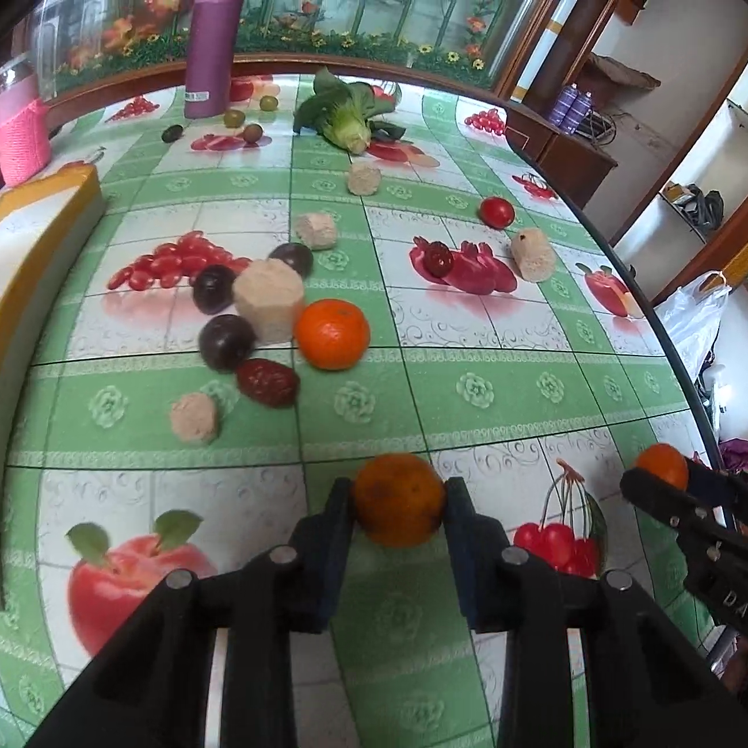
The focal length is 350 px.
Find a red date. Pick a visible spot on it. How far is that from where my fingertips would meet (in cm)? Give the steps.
Where the fingertips would meet: pixel (395, 488), depth ~ 13.1 cm
Red date: pixel (267, 381), depth ~ 14.1 cm
Forward = object depth - fingertip depth = 14.1 - 13.1 = 1.0 cm
Right of the fingertips ~ -5.4 cm
Down from the fingertips ~ -4.1 cm
Distance = sqrt(forward**2 + right**2 + down**2) = sqrt(1.0**2 + (-5.4)**2 + (-4.1)**2) = 6.9 cm
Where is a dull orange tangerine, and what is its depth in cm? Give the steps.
Location: (399, 496)
Opposite edges: (354, 500), (445, 500)
Apparent size = 445 - 354 = 91 px
Actual size ~ 2.8 cm
Depth = focal length * actual size / apparent size = 350 * 2.8 / 91 = 10.8 cm
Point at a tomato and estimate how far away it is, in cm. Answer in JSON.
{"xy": [496, 212], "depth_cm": 27.3}
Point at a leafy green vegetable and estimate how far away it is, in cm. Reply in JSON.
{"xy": [345, 115], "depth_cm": 27.1}
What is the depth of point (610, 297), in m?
0.30
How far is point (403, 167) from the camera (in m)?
0.31
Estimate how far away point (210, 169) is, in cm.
23.1
